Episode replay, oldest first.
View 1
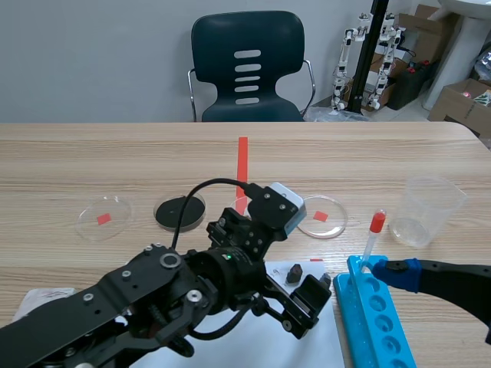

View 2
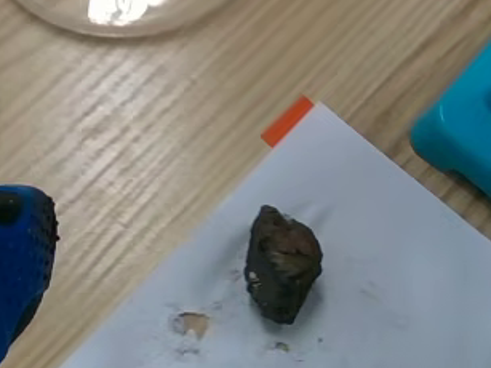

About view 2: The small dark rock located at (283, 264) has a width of 1.8 centimetres.
